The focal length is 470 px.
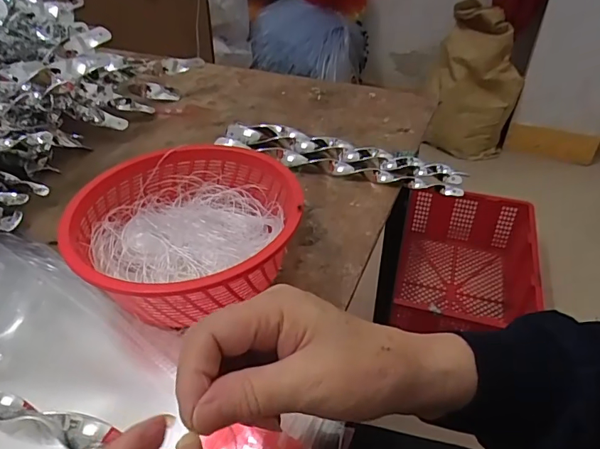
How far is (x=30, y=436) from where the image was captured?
304 mm

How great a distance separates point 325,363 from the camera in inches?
8.41

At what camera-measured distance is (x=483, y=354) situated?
291 mm

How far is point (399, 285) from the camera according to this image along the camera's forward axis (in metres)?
1.39

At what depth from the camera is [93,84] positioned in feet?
2.04

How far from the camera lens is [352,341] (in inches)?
8.77

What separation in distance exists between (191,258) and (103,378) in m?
0.11

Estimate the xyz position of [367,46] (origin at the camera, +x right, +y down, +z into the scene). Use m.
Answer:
(0.289, -0.758, 1.986)

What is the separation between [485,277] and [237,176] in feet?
3.75

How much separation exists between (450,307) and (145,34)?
1.11 m

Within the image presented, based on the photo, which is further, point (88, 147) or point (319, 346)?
point (88, 147)

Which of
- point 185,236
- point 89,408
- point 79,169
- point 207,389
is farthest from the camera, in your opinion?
point 79,169

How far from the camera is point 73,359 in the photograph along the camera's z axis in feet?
1.16

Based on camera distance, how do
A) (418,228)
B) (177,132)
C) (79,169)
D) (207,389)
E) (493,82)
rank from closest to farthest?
(207,389), (79,169), (177,132), (418,228), (493,82)

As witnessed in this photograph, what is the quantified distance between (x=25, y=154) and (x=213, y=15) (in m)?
1.18

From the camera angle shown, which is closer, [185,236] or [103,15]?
[185,236]

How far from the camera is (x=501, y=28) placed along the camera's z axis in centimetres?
167.1

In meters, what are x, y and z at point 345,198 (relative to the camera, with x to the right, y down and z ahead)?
(0.048, -0.027, 0.493)

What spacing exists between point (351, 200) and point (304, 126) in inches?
7.54

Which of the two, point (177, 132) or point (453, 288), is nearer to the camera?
point (177, 132)

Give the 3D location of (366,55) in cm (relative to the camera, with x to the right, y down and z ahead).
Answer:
(28.9, -73.3, 202.6)

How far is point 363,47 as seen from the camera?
1990 mm

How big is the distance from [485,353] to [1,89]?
19.98 inches
